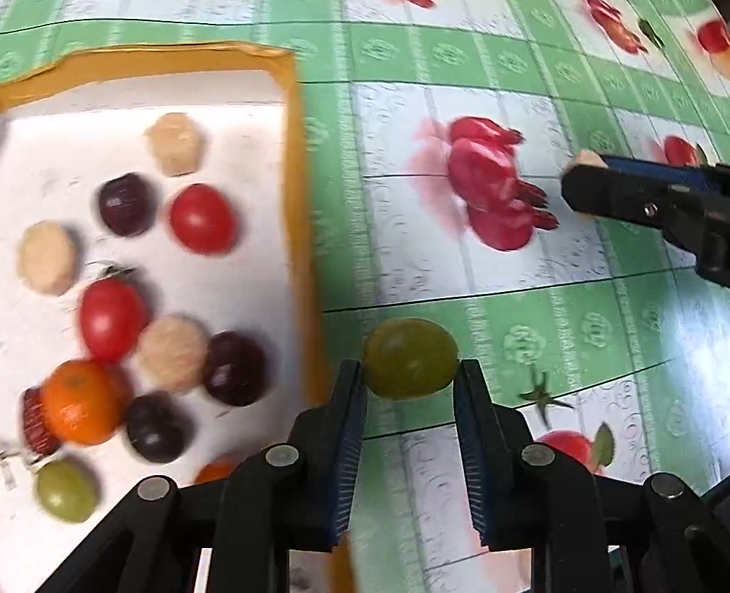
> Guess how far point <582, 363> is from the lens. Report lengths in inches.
The camera is 8.2 inches from point <582, 363>.
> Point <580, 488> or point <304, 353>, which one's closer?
That's point <580, 488>.
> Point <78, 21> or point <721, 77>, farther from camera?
That's point <721, 77>.
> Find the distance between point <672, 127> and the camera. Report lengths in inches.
Estimated at 11.2 inches.
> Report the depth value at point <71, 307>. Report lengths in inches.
Estimated at 6.6 inches.
